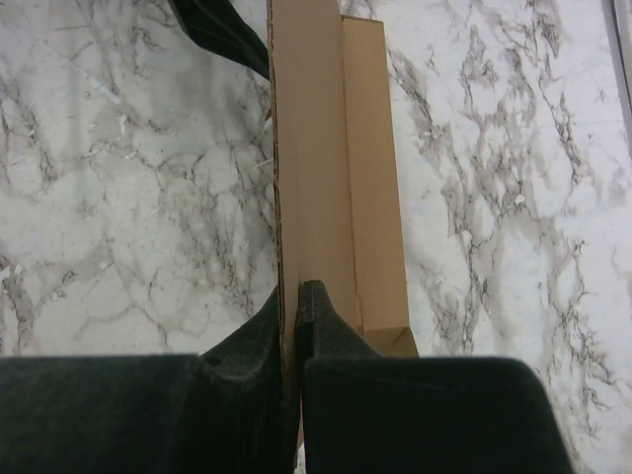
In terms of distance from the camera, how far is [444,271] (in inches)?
14.94

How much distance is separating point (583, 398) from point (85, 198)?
51.4 cm

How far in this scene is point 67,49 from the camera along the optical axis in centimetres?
35.1

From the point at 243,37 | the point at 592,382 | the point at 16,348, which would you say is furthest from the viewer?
the point at 592,382

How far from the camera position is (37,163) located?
337mm

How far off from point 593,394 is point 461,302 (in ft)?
0.56

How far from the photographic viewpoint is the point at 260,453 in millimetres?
62

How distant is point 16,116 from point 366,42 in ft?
1.02

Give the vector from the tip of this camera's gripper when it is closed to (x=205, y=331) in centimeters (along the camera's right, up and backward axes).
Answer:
(-9.2, -6.3, -19.3)

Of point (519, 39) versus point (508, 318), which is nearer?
point (508, 318)

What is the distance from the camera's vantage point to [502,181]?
39.9cm

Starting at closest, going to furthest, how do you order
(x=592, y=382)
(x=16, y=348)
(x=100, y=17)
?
1. (x=16, y=348)
2. (x=100, y=17)
3. (x=592, y=382)

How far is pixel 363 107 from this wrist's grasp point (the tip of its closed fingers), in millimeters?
135

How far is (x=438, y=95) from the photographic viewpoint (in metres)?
0.40

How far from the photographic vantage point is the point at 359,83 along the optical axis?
237 millimetres

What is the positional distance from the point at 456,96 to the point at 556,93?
118 millimetres

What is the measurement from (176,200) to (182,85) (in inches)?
4.33

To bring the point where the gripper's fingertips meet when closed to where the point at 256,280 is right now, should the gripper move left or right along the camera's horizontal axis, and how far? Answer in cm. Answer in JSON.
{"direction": "left", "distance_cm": 4.9}

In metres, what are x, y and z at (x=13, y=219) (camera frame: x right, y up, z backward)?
(-0.261, 0.016, -0.329)

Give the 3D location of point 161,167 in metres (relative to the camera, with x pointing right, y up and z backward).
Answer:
(-0.142, 0.065, -0.352)

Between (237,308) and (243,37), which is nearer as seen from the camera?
(243,37)

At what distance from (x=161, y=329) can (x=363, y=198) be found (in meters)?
0.22

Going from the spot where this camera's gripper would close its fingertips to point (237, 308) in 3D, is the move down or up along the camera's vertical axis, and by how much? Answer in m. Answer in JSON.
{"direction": "down", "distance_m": 0.044}

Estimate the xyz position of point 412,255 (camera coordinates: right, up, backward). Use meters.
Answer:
(0.091, -0.016, -0.377)

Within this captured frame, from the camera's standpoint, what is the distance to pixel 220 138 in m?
0.36

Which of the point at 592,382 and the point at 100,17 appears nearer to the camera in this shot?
the point at 100,17

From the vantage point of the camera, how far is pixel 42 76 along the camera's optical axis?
13.59 inches
